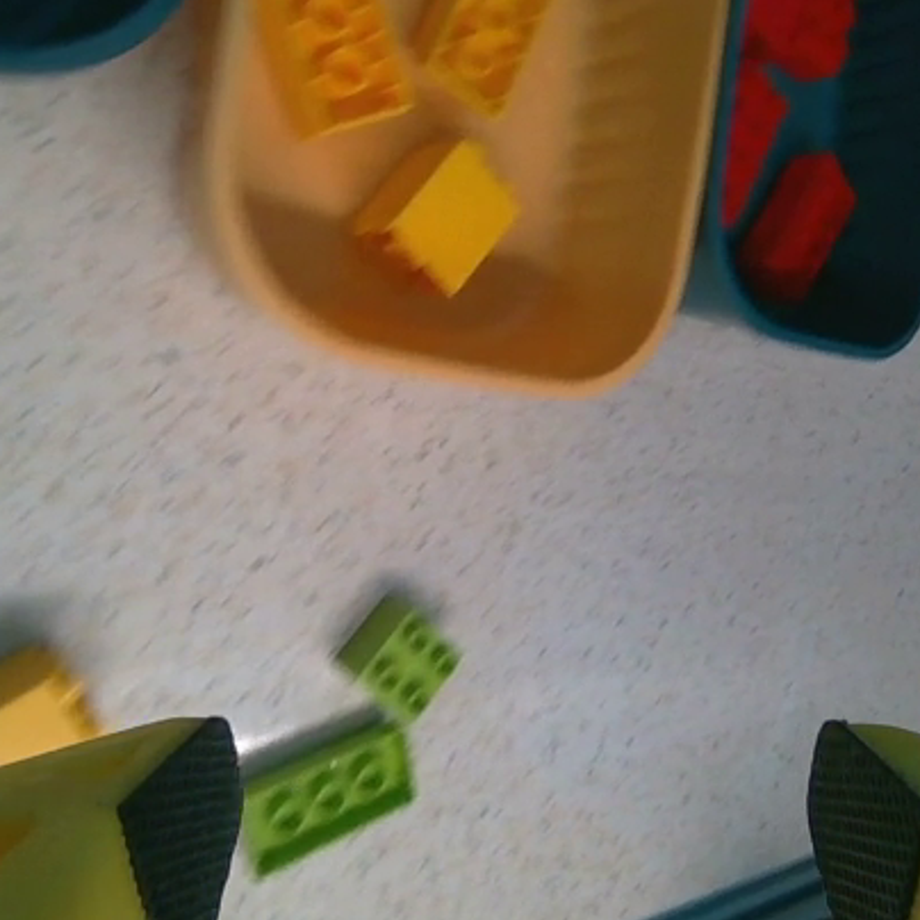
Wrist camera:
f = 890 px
Would packing the small yellow brick seen at (23, 709) away shrink the tally of items left of the gripper in the camera's view? Answer: yes
A bar sliding in from the right side of the image would reach which one last, the small yellow brick seen at (23, 709) or the green lego seen at (399, 656)? Answer: the small yellow brick
In the camera image, does the green lego seen at (399, 656) fail to be on the gripper's right? Answer: yes
